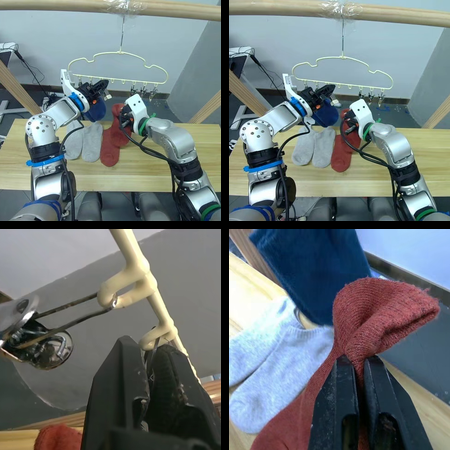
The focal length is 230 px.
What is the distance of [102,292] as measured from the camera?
0.294 feet

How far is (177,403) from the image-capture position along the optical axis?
2.56 inches

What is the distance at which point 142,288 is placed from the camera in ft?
0.295

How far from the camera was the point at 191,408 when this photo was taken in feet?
0.206

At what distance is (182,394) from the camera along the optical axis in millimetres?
65

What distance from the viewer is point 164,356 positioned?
3.17 inches

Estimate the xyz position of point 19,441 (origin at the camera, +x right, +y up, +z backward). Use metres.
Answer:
(-0.123, -0.139, -0.320)

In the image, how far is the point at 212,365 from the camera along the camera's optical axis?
608 mm

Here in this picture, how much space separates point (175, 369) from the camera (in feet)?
0.238

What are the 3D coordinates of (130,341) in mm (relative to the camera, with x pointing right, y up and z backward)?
(8, -1, -86)

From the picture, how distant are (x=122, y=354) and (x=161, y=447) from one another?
34 millimetres

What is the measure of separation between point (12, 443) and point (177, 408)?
31.4 centimetres

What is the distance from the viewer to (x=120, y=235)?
0.073 metres

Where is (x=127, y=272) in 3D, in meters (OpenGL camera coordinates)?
(0.006, 0.024, -0.082)
